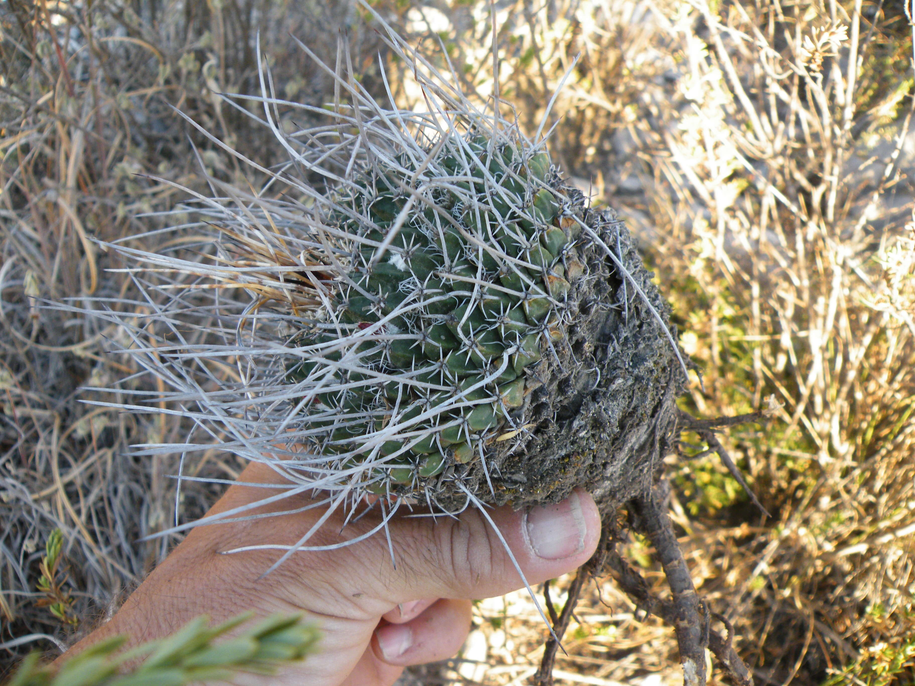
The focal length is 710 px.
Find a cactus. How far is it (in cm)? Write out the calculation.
Pixel: (418, 317)
Endpoints: (111, 248), (679, 385)
Size in the image = sqrt((679 - 111)^2 + (385 - 248)^2) = 584 px
Real size: about 15.3 cm
Distance from the camera = focal length * real size / size in the image = 710 * 15.3 / 584 = 18.6 cm
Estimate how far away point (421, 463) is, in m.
0.18
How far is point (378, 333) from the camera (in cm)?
17.4
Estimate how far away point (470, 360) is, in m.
0.17
